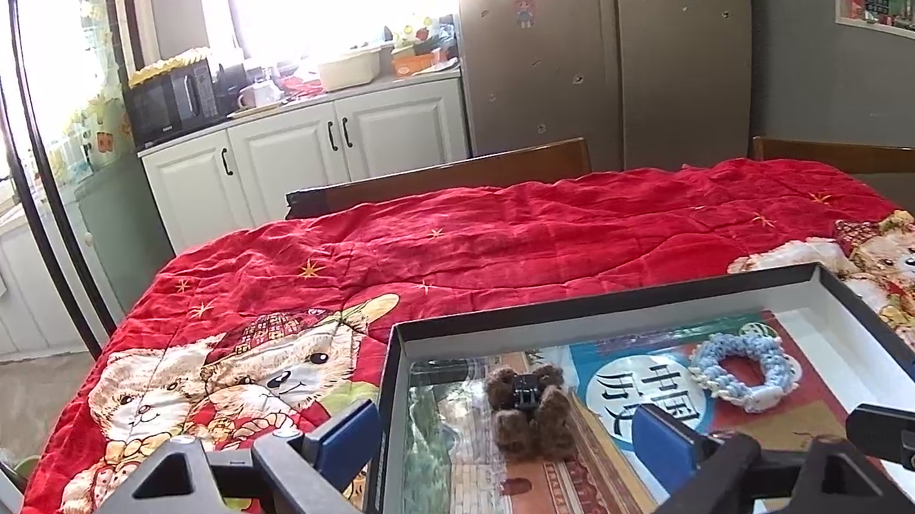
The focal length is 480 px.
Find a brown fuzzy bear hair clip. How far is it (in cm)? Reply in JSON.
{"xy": [532, 406], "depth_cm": 23.4}
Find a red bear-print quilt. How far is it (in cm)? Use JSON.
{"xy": [263, 328], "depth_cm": 37.4}
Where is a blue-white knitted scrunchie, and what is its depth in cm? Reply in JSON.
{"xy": [718, 380], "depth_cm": 25.2}
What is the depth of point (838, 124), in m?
1.037
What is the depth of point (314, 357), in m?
0.335
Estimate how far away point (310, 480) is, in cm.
7.8
